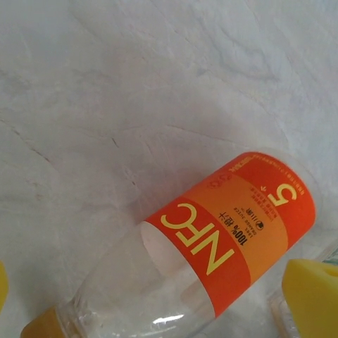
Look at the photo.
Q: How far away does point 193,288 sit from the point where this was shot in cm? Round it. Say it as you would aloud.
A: eleven centimetres
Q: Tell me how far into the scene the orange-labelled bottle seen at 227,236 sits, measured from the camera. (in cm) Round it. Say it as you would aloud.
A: twelve centimetres
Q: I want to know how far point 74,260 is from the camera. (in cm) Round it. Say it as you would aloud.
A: fifteen centimetres
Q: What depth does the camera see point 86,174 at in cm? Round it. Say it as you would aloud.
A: fifteen centimetres
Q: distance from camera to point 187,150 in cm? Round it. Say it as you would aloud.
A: nineteen centimetres
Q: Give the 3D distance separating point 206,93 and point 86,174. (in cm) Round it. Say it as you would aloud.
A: eleven centimetres
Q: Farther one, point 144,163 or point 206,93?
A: point 206,93
